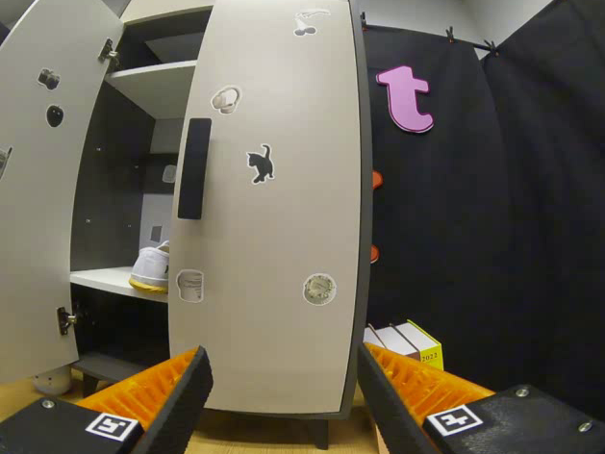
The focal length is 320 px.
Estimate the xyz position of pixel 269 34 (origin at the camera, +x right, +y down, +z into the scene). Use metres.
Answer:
(-0.048, -0.356, 0.407)

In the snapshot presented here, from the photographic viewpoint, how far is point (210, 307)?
38.5 cm

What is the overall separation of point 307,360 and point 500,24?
1.94 m

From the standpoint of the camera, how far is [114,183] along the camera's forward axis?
0.57m

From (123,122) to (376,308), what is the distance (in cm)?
83.1

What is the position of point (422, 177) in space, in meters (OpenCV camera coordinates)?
(0.345, -0.154, 0.818)

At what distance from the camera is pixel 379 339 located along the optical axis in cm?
52.8

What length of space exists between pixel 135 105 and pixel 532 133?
3.610 feet

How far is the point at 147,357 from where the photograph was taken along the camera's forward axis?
0.49 m

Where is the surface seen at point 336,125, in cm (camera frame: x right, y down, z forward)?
(4.8, -15.5, 39.4)

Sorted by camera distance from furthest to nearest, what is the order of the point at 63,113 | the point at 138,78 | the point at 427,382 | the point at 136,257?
1. the point at 136,257
2. the point at 138,78
3. the point at 63,113
4. the point at 427,382

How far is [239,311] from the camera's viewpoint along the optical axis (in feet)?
1.26

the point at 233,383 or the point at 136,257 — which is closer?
the point at 233,383

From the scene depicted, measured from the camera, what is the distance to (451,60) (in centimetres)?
84.6

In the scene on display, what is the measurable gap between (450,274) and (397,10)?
168.0 centimetres

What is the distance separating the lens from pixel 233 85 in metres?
0.40

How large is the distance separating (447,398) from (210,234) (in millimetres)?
353

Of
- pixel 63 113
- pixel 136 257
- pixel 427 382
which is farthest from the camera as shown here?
pixel 136 257

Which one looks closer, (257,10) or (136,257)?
(257,10)

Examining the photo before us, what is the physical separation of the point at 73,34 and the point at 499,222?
1154 millimetres

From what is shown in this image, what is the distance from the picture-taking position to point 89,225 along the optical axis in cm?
49.9

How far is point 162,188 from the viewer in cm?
70.6

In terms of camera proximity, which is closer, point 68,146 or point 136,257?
point 68,146
